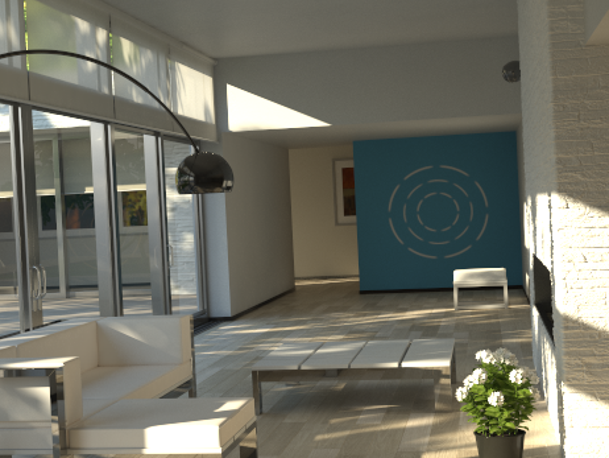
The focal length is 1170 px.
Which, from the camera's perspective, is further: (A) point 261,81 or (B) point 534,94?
(A) point 261,81

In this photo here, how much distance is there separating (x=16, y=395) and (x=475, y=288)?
12060 millimetres

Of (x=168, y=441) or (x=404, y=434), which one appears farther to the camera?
(x=404, y=434)

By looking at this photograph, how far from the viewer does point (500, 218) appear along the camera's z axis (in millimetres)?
16494

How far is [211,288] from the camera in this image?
13.6 m

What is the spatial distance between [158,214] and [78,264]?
2684mm

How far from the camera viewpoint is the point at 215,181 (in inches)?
215

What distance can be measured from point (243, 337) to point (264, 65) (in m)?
3.40

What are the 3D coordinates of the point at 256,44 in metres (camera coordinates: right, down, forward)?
(-0.52, -1.98, 12.51)

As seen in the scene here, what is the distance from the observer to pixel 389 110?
43.5ft

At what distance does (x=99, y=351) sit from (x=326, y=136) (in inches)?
343

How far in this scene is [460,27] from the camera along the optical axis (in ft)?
39.7

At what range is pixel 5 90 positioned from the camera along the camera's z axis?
7.49 meters

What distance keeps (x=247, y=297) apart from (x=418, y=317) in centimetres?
249

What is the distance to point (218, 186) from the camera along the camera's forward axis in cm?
548

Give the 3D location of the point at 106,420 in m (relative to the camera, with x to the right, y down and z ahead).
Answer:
(-0.89, 0.85, 5.19)

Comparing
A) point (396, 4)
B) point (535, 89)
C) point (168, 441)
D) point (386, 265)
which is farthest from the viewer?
point (386, 265)

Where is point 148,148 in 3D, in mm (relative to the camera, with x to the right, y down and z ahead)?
(-1516, -779, 11270)

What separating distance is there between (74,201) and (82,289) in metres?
0.69

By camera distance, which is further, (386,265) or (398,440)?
(386,265)

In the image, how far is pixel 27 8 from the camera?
7918 mm

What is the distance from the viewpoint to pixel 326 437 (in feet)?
21.3

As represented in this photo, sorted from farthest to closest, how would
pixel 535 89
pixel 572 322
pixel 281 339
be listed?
pixel 281 339, pixel 535 89, pixel 572 322
